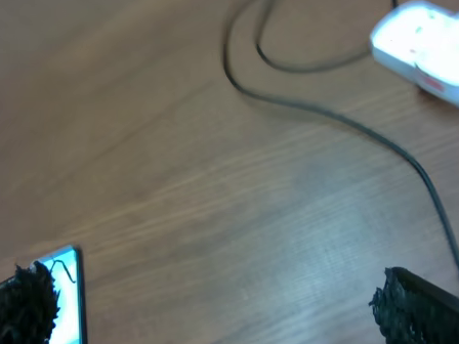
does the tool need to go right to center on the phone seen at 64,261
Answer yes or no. no
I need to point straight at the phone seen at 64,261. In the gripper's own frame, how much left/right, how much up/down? 19.3 centimetres to the left, 20.3 centimetres down
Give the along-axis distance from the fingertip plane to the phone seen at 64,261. 23.8 centimetres
